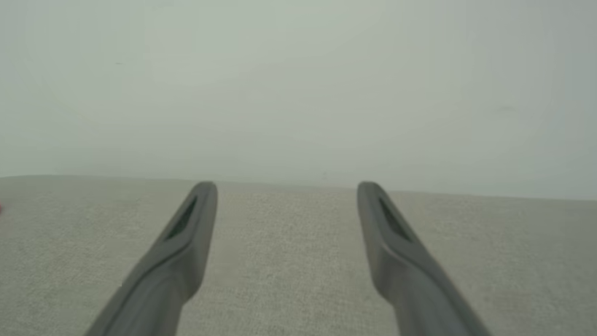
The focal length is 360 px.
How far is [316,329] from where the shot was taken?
25.3 centimetres

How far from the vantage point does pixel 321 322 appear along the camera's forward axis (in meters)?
0.259

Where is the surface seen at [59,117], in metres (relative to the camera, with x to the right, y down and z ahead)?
(-0.509, -0.108, 0.730)

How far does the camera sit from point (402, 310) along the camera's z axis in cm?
7.7

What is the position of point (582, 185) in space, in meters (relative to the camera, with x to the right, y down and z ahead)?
(0.442, 0.027, 0.557)

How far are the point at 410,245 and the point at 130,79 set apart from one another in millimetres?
690

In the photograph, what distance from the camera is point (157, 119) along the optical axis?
2.214 feet

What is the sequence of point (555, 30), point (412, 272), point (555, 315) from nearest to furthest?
point (412, 272)
point (555, 315)
point (555, 30)

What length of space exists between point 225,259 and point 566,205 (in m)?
0.385

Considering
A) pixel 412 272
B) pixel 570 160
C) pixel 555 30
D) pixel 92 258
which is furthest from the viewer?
pixel 570 160

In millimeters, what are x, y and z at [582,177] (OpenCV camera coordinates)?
(438, 15, 554)

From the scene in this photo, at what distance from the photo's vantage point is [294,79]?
1.924 ft

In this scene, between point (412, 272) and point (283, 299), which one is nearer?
point (412, 272)

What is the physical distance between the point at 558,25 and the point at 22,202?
778 mm

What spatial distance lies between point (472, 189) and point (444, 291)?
0.587m

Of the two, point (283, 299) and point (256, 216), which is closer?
point (283, 299)

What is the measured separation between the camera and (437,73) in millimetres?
538

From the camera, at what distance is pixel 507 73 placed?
20.42 inches

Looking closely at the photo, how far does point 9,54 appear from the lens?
691 millimetres

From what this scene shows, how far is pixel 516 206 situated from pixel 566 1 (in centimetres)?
29.0

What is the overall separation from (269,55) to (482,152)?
374mm

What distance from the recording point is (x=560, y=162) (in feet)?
1.810

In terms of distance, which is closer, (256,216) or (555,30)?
(256,216)
